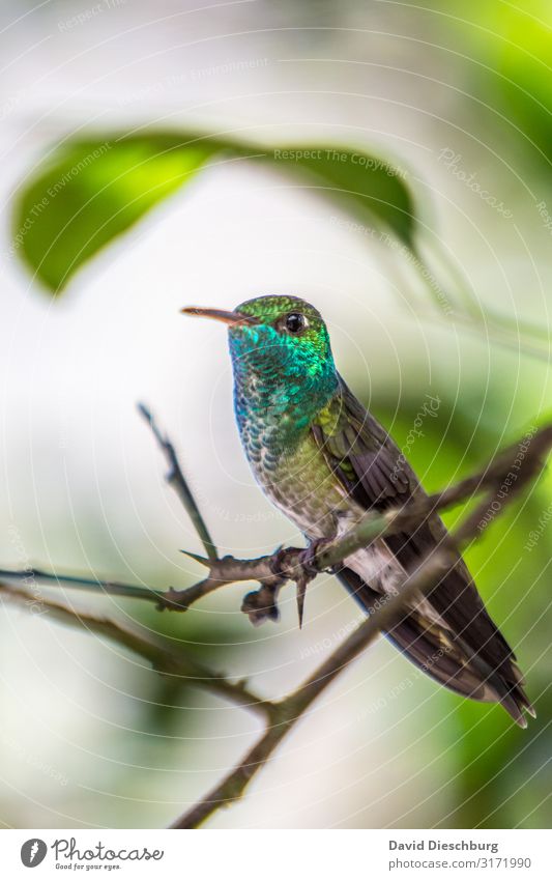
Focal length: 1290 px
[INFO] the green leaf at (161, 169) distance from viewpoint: 9 inches
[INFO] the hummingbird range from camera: 9 inches
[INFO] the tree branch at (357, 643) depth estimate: 8 inches
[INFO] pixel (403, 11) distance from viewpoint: 9 inches
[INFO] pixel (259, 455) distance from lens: 9 inches
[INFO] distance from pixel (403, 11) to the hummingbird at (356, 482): 3 inches
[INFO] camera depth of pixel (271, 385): 9 inches
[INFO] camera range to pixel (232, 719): 9 inches
